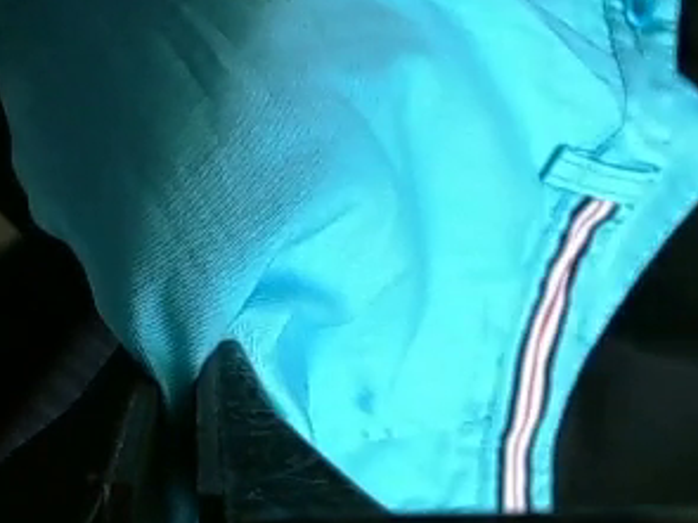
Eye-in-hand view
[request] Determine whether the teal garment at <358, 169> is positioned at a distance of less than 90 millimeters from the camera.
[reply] nope
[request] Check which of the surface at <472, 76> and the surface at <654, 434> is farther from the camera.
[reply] the surface at <654, 434>
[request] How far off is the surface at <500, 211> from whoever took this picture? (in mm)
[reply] ~270 millimeters
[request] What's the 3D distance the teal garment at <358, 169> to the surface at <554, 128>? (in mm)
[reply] ~97 millimeters
